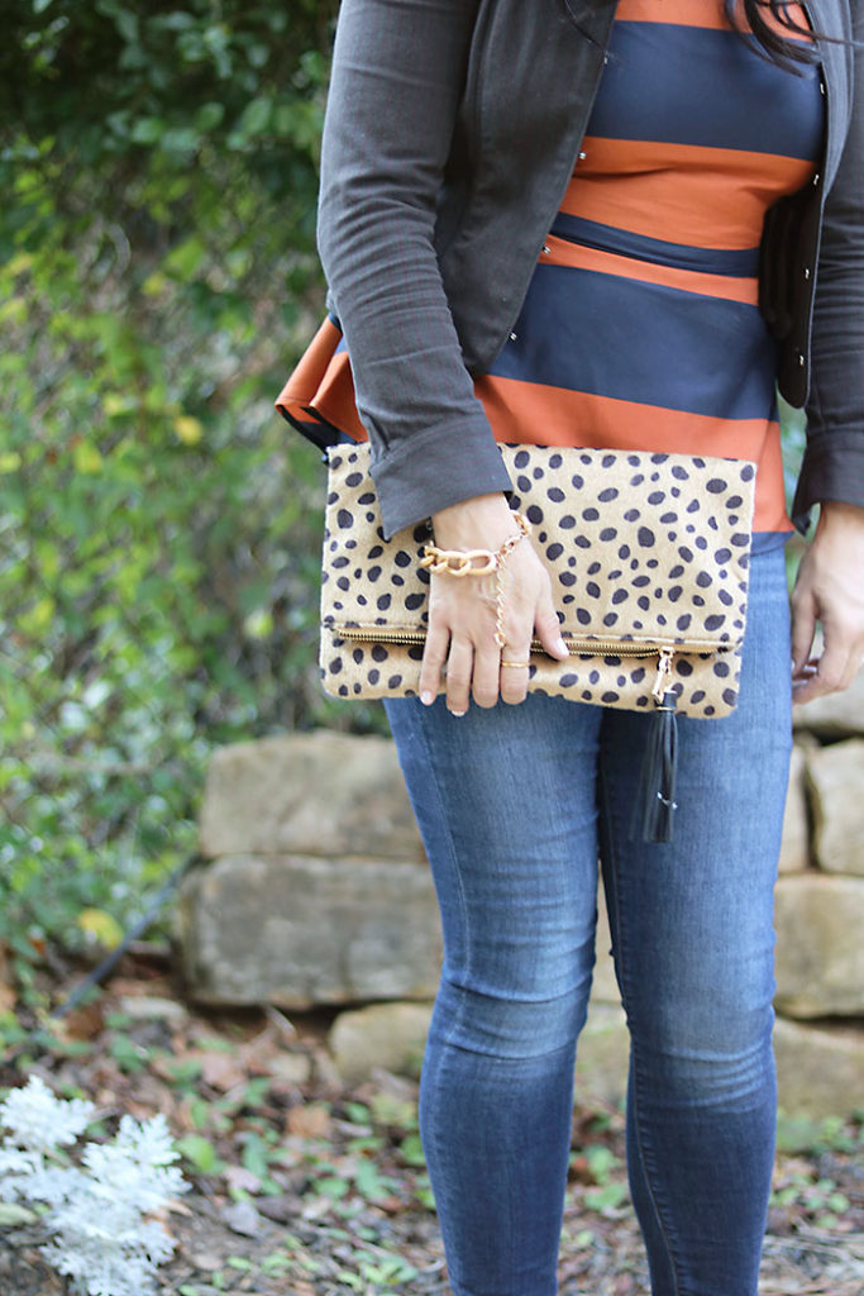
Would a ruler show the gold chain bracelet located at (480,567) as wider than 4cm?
Yes
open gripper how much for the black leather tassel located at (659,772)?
About 2.4cm
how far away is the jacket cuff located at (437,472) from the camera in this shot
About 125.0cm
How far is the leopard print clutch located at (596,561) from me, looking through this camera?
About 130.9cm
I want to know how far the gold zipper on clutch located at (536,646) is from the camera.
About 129.9cm
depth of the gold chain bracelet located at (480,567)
About 125.4cm
